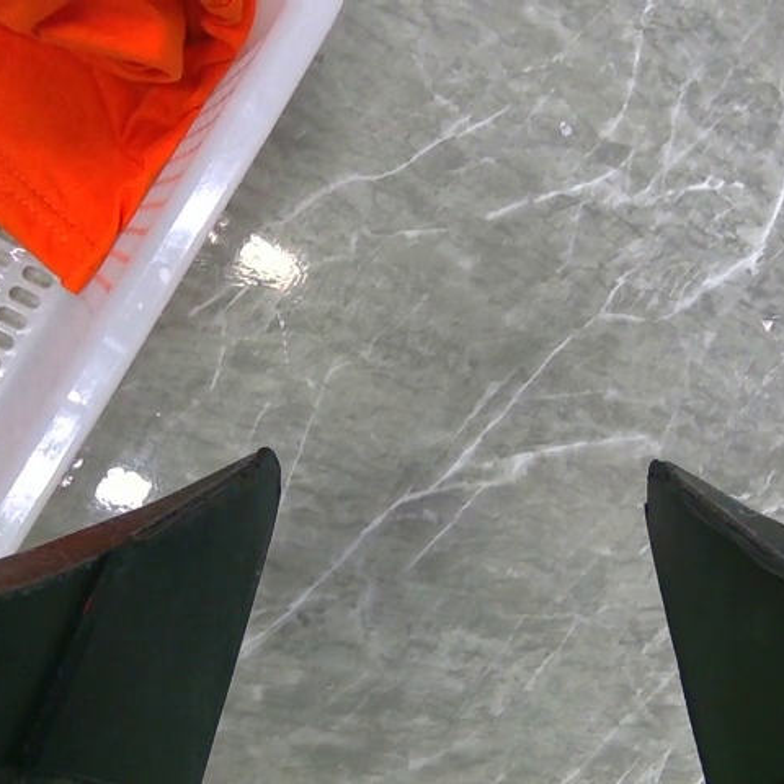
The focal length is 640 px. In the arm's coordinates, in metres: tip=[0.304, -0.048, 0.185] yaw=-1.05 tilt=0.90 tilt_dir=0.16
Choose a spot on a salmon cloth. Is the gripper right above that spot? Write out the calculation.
Salmon cloth: at (87, 90)
Where the gripper would land: (332, 411)
Gap right in the picture: about -0.097 m
Gap up in the picture: about 0.131 m
Picture right, in the arm's axes = (cos(yaw), sin(yaw)) = (cos(-1.05), sin(-1.05)) = (0.498, -0.867)
Picture up, in the arm's axes = (-sin(yaw), cos(yaw)) = (0.867, 0.498)
Move = gap right * picture right + gap up * picture up = -0.097 * (0.498, -0.867) + 0.131 * (0.867, 0.498) = (0.065, 0.149) m
Goal = tip + move = (0.304, -0.048) + (0.065, 0.149) = (0.369, 0.101) m
Length of the move = sqrt(0.065^2 + 0.149^2) = 0.163 m
Lined up (within 0.02 m)? 0.163 >= 0.02, so no
